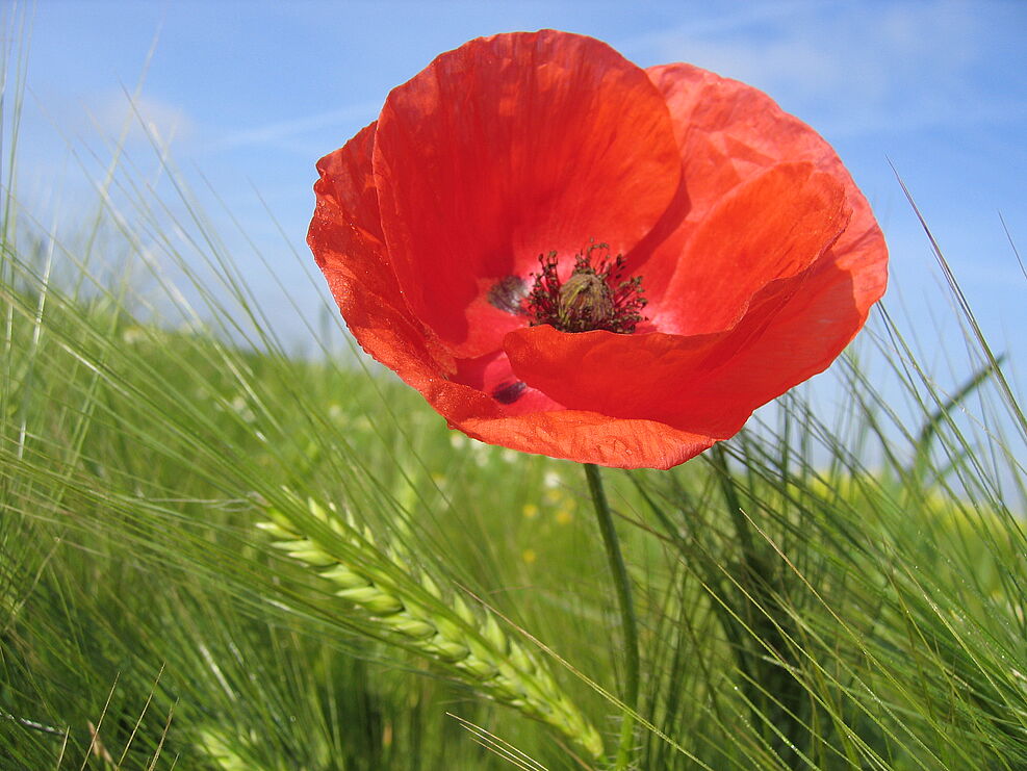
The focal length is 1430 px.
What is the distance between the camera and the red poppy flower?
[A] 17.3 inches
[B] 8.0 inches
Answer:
B
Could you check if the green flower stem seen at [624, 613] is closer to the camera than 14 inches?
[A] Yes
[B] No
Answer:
A
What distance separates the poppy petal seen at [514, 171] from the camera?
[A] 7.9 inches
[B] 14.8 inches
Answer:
A
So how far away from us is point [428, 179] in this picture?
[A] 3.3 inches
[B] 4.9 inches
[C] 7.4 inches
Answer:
C
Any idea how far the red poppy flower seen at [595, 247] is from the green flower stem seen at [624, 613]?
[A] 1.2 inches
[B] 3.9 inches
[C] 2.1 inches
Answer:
C
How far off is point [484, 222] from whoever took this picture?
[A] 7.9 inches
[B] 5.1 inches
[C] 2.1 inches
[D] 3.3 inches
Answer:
A
